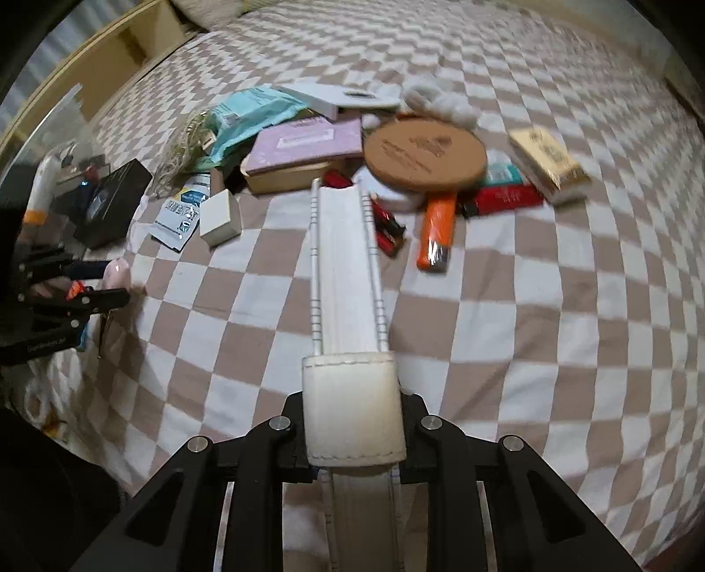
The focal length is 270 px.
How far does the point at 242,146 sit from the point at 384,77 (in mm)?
197

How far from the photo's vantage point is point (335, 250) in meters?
0.087

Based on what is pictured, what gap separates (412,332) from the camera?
15.9cm

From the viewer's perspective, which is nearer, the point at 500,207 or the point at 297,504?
the point at 297,504

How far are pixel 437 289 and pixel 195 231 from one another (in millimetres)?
212

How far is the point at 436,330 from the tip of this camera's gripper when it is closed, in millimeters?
59

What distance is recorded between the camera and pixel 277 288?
180mm

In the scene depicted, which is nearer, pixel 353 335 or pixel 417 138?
pixel 353 335

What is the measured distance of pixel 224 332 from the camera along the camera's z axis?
0.175 m

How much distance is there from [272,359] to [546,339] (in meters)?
0.177

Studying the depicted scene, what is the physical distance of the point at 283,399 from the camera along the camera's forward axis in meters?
0.155

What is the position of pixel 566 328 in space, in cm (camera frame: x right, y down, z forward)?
(14.2, 1.7, 14.3)

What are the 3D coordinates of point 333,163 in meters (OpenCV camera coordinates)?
(-0.016, -0.104, 0.186)

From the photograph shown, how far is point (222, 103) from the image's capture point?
217 millimetres

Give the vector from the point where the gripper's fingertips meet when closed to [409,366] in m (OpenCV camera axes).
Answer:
(0.030, 0.001, 0.024)

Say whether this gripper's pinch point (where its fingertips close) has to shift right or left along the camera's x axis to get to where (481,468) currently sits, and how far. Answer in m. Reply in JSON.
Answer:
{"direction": "right", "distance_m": 0.037}

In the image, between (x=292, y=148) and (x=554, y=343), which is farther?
(x=292, y=148)

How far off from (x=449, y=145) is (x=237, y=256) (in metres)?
0.185

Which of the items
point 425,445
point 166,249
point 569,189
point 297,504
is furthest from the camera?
point 166,249

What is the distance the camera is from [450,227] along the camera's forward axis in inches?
6.61

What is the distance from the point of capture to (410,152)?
17.5 centimetres

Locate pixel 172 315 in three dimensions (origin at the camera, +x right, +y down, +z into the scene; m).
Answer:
(-0.150, 0.010, 0.187)

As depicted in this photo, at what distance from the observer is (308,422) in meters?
0.070

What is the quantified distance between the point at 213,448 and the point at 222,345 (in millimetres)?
117

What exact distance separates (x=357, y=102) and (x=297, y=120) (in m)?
0.065

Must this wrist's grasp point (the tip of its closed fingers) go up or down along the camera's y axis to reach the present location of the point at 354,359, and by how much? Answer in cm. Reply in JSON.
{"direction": "up", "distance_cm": 2.1}

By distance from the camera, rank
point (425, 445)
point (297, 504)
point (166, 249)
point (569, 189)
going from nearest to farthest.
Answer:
point (425, 445), point (297, 504), point (569, 189), point (166, 249)
